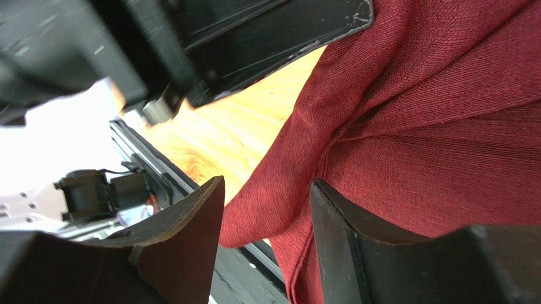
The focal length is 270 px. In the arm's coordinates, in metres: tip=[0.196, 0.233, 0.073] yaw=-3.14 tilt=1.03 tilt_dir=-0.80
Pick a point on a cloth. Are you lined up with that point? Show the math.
Cloth: at (412, 127)
Spot straight below the gripper: (291, 174)
Gap right in the picture ≈ 0.052 m
Gap up in the picture ≈ 0.030 m
Picture right, in the arm's axes = (cos(yaw), sin(yaw)) = (cos(-3.14), sin(-3.14)) = (-1.000, -0.002)
Picture up, in the arm's axes = (-sin(yaw), cos(yaw)) = (0.002, -1.000)
Move = gap right · picture right + gap up · picture up = 0.052 · (-1.000, -0.002) + 0.030 · (0.002, -1.000) = (-0.052, -0.030) m
Target = tip + move = (0.196, 0.233) + (-0.052, -0.030) = (0.144, 0.203) m
Length of the move = √((-0.052)² + (-0.030)²) = 0.060 m
Lined up (within 0.02 m)? 0.060 ≥ 0.02, so no
